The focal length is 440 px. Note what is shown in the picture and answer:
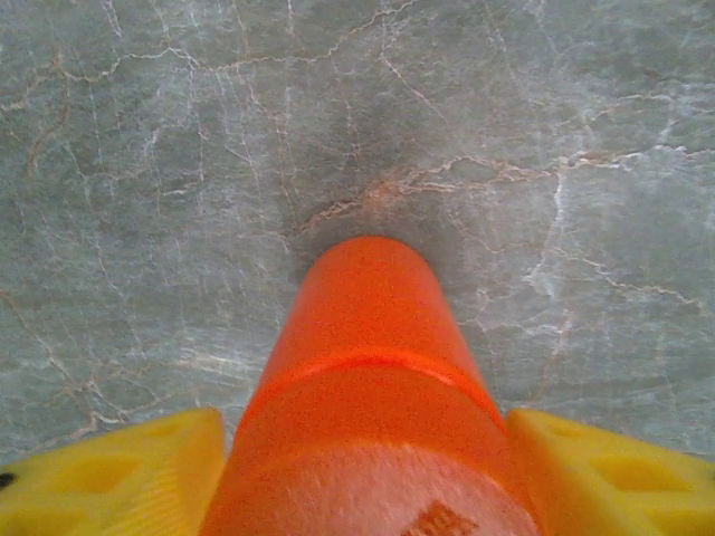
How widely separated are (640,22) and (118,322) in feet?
0.690

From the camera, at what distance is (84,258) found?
163 millimetres

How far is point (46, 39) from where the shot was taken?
14.2cm

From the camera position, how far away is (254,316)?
6.60 inches

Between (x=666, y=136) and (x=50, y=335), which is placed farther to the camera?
(x=50, y=335)

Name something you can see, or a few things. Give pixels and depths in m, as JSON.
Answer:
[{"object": "orange bottle", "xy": [369, 336], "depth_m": 0.079}]

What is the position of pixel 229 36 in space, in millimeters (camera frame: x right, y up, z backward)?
(-43, 74, -140)

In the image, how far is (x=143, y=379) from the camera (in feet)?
0.580

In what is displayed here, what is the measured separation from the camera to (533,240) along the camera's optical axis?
0.156m

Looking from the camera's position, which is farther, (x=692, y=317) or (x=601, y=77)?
(x=692, y=317)

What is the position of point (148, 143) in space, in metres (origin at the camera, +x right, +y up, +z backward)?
(-0.074, 0.042, -0.151)

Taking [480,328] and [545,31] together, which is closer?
[545,31]

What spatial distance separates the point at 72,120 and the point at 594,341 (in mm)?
206

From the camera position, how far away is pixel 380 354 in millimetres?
73

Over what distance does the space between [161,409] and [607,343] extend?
18.0 centimetres

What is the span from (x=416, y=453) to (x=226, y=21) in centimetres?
14.1

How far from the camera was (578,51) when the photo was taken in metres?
0.138

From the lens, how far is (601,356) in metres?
0.168
